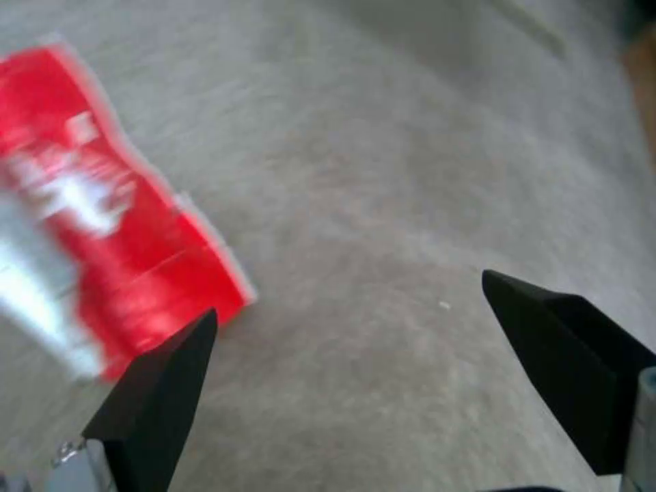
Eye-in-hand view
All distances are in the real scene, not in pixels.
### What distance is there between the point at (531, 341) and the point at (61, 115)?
approx 21.6 centimeters

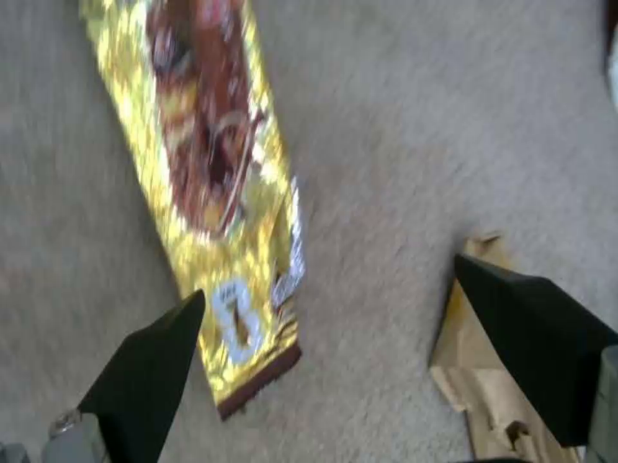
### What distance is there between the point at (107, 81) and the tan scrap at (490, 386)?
approx 24.5 centimeters

